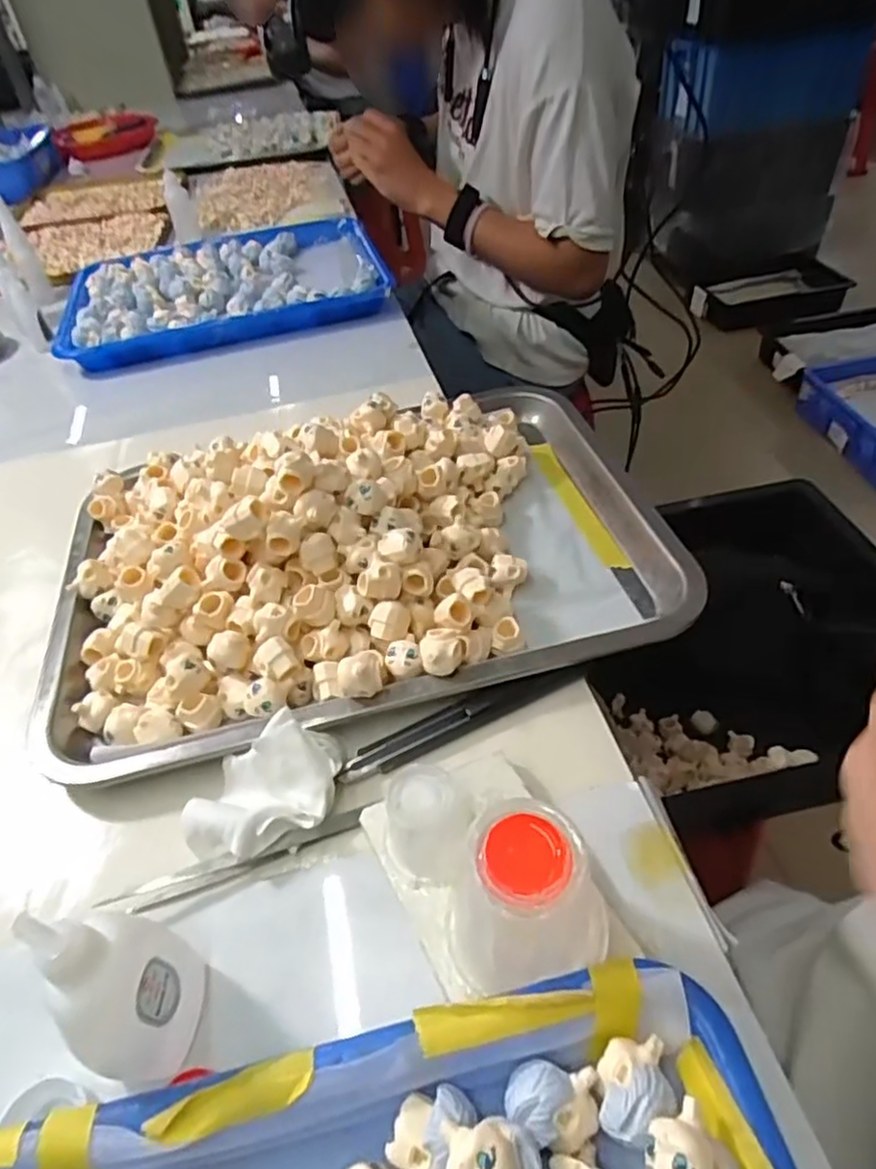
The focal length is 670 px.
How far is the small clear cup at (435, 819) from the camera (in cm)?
27.0
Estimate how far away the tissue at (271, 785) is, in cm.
29.8
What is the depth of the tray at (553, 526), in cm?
39.3
